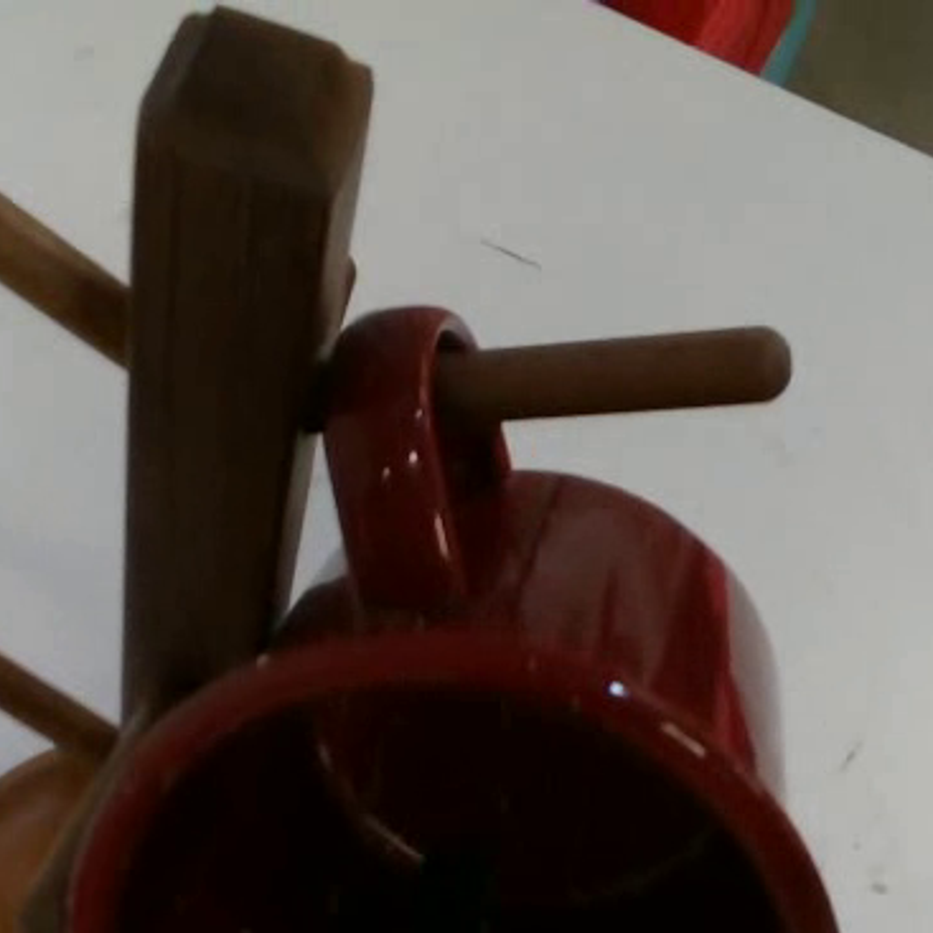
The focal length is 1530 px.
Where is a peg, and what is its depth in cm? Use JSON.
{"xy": [608, 374], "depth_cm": 18.5}
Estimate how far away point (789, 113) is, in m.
0.68
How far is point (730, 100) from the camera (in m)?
0.68
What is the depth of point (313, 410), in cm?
19.6
